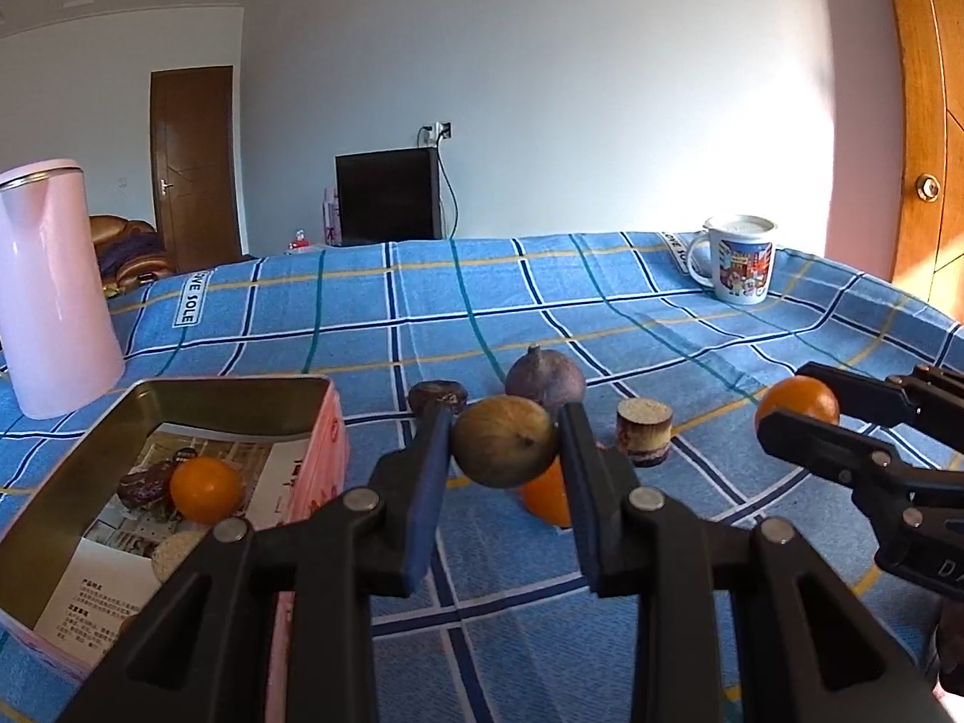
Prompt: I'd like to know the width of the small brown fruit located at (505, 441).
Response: roughly 2.8 centimetres

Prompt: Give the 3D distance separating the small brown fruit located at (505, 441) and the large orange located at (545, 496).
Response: roughly 8.9 centimetres

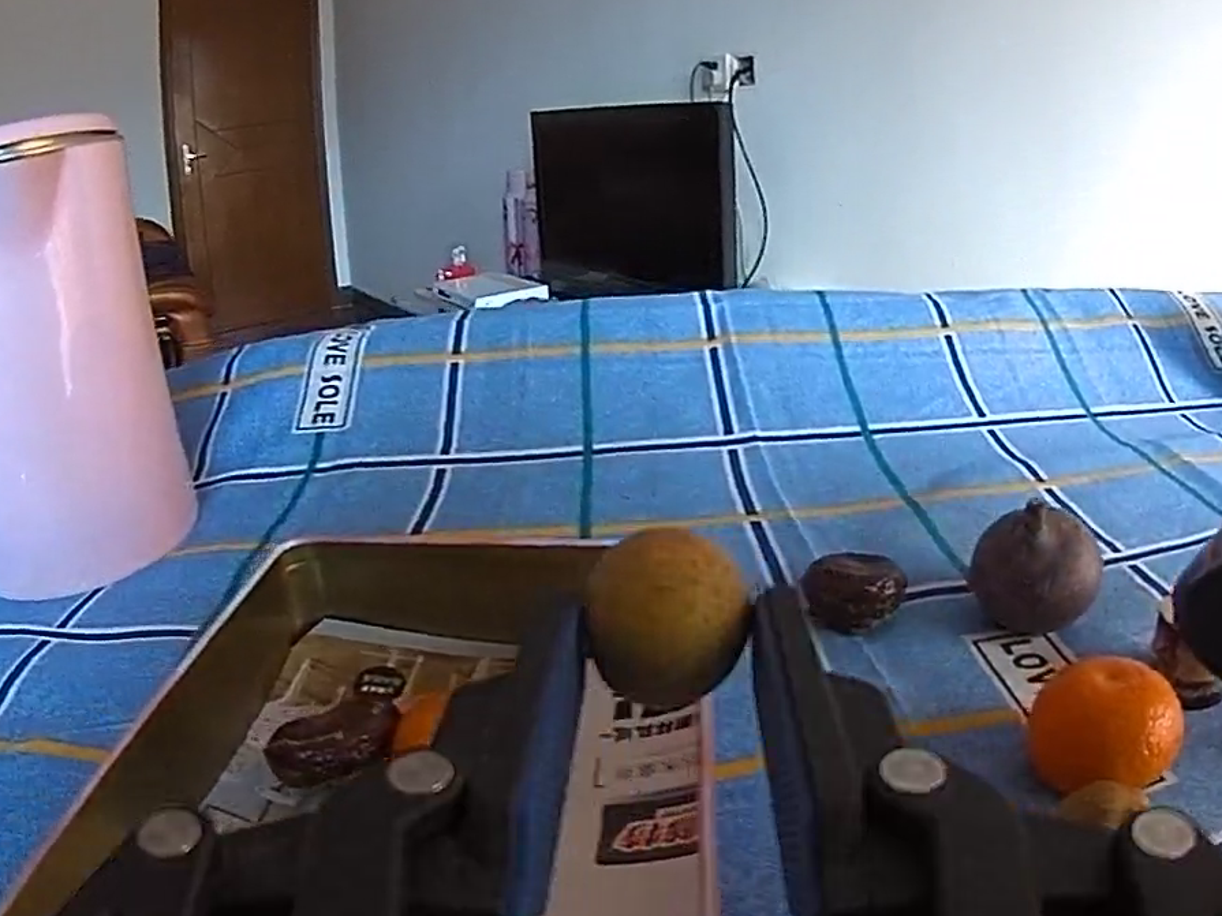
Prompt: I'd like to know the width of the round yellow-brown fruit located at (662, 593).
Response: roughly 2.3 centimetres

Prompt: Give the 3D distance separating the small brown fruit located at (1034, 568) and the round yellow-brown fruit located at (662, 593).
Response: roughly 20.4 centimetres

